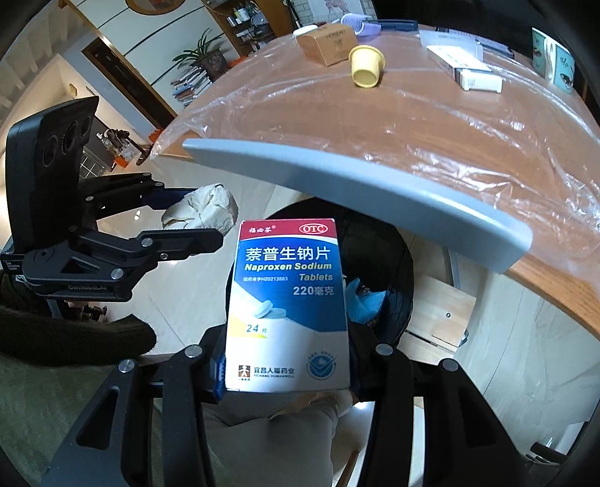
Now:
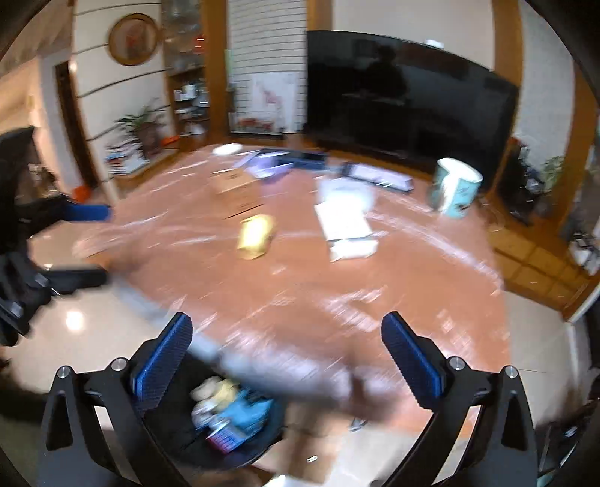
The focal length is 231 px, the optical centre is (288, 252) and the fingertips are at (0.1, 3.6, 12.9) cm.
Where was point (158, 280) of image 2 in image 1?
[255, 126]
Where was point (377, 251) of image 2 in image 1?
[505, 91]
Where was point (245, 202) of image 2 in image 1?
[343, 49]
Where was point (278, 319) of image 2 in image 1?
[420, 136]
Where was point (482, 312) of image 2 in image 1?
out of view
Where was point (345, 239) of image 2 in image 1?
[470, 69]
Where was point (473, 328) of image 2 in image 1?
out of view
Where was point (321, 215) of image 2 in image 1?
[433, 52]
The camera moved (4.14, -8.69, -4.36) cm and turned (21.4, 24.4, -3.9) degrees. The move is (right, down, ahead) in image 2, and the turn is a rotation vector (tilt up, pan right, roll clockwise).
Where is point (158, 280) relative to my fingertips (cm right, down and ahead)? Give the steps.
In image 1: (255, 126)
Lens distortion: too large to triangulate
Depth: about 25.4 cm
Right of the camera: about -16.3 cm
Down from the camera: about 3.5 cm
Offset = (right, down, depth) - fingertips = (-16.3, 3.5, 25.4) - (0.1, 3.6, 12.9) = (-16.4, -0.1, 12.5) cm
Would closing now pinch that exact spot? no
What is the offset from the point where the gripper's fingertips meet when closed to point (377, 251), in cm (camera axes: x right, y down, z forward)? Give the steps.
In image 1: (505, 91)
Lens distortion: too large to triangulate
Depth: about 28.6 cm
Right of the camera: about 11.6 cm
Down from the camera: about -0.2 cm
Offset = (right, down, depth) - fingertips = (11.6, -0.2, 28.6) - (0.1, 3.6, 12.9) = (11.5, -3.8, 15.7) cm
Would closing now pinch that exact spot? no
